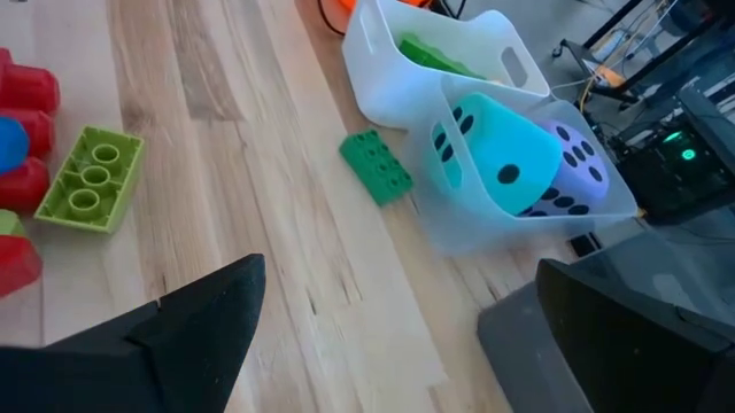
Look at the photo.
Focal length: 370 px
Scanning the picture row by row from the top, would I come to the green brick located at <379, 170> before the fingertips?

Yes.

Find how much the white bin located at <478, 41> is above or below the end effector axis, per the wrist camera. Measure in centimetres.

Move 8.5 centimetres up.

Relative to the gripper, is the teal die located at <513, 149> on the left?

no

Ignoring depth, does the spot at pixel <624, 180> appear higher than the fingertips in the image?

Yes.

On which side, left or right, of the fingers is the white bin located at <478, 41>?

I'm going with right.

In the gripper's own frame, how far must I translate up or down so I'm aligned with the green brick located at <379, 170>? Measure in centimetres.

It's 2.3 centimetres down in the gripper's frame.

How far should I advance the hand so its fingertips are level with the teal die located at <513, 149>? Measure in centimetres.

18.1 centimetres along the approach axis.

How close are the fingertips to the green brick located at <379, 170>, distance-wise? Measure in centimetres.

Looks like 20.3 centimetres.

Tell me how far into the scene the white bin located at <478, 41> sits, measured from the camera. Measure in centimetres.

Somewhere near 44.5 centimetres.

